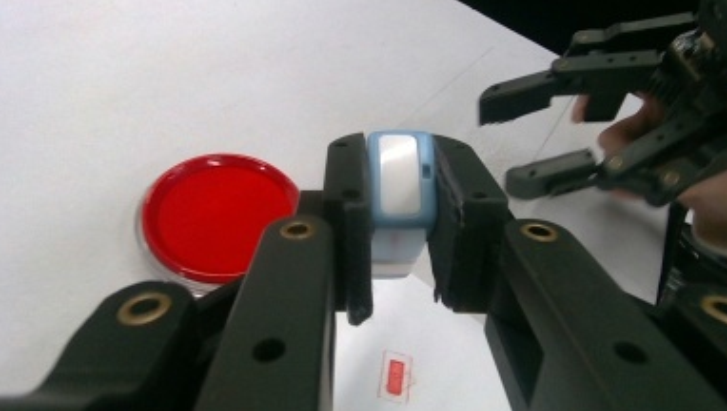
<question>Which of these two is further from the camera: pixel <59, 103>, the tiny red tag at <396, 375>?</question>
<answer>Pixel <59, 103> is further away.</answer>
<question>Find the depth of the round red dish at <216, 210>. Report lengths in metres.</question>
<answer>0.20 m or so.</answer>
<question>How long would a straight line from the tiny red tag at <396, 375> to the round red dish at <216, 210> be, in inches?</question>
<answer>approx 5 in</answer>
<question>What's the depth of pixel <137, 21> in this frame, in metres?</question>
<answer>About 0.30 m.</answer>
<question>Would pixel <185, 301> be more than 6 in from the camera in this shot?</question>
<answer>No.</answer>
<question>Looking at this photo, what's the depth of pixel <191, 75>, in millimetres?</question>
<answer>Approximately 275 mm.</answer>
